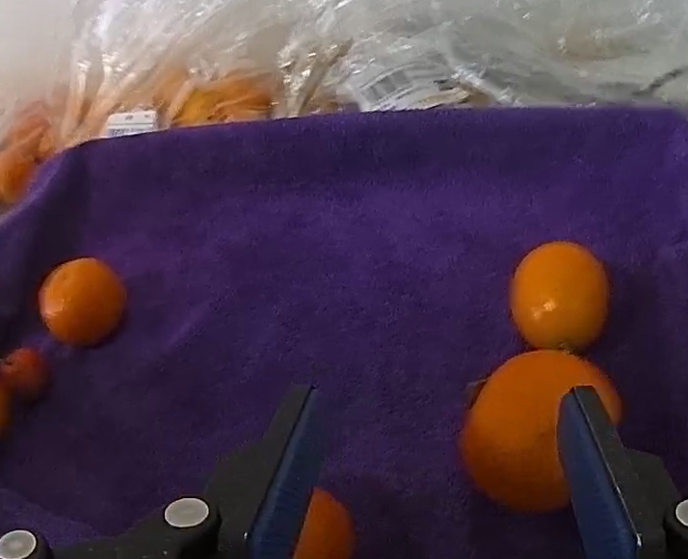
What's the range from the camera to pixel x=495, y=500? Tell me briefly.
15.2 cm, roughly.
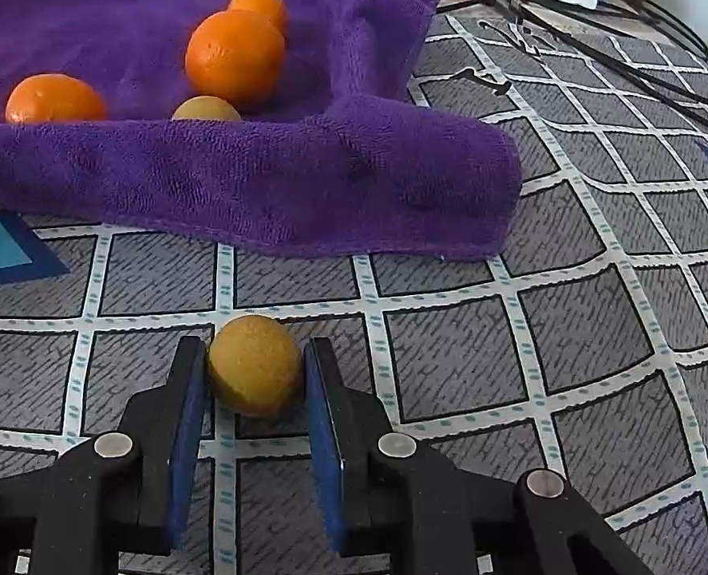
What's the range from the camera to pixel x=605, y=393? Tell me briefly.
12.6 cm, roughly.
